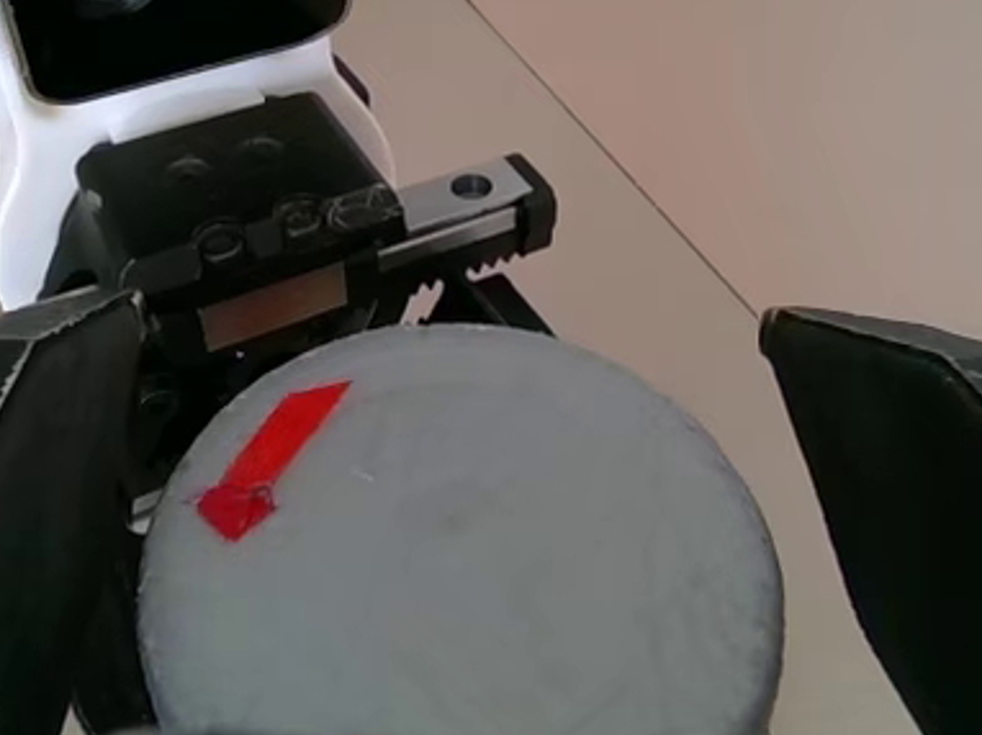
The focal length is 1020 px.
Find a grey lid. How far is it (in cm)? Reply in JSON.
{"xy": [466, 551], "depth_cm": 8.3}
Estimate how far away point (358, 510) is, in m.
0.09
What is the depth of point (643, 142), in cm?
49.7
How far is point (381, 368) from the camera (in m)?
0.10
